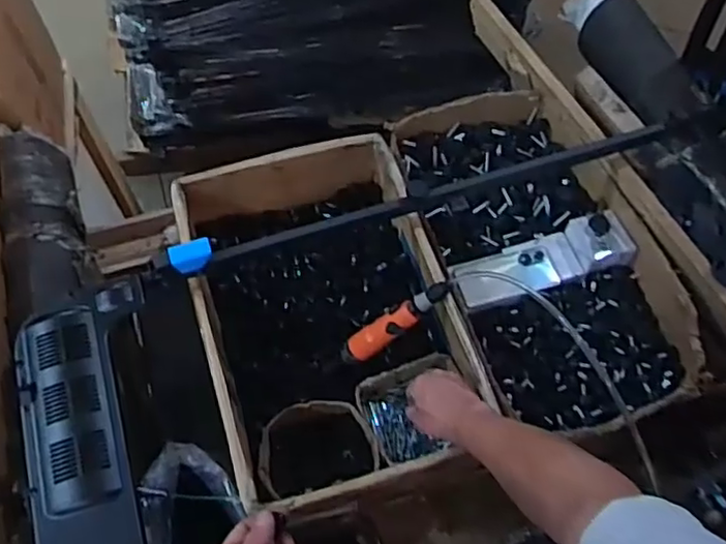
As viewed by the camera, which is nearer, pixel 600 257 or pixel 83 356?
pixel 83 356

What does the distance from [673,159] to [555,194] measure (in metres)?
0.190

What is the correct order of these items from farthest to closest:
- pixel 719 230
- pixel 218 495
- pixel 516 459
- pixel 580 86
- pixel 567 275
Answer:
pixel 580 86
pixel 567 275
pixel 719 230
pixel 218 495
pixel 516 459

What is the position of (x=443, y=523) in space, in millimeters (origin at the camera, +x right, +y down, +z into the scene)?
(122, 383, 996)

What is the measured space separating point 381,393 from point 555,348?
278 millimetres

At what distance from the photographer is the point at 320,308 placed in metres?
1.068

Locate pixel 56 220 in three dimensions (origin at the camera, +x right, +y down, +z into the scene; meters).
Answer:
(-0.458, -0.077, 0.979)

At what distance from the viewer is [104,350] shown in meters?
0.820

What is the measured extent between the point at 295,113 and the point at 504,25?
974mm

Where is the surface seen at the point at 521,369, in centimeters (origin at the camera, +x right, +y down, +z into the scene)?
(24.0, 14.8, 99.0)

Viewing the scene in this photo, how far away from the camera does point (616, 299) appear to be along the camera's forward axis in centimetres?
103.5

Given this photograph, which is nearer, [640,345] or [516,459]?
[516,459]

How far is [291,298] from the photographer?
108.0cm

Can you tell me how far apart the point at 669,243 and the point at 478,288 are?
288mm

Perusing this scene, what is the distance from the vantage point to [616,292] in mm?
1043

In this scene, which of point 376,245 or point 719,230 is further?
point 376,245

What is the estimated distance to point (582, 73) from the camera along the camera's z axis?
1258 millimetres

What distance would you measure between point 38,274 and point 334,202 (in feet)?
1.585

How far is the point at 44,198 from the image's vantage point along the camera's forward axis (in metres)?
0.989

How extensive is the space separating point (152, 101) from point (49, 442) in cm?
137.4

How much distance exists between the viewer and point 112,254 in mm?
1228

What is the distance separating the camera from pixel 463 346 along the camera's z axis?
2.961ft

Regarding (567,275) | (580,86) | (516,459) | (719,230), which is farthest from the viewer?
(580,86)
